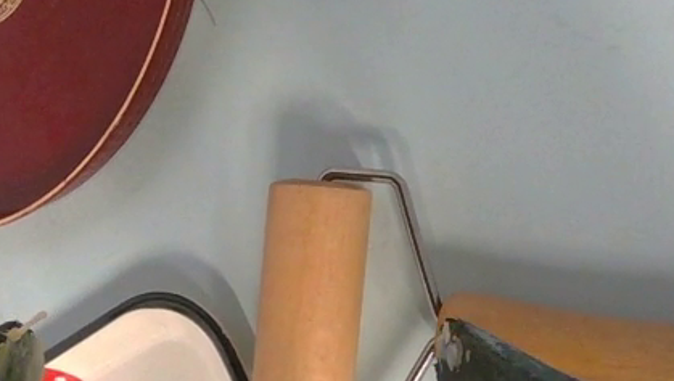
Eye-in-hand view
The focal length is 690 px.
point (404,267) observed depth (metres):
0.280
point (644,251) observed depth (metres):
0.249
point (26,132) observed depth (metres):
0.360
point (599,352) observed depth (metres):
0.228
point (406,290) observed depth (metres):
0.279
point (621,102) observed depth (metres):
0.255
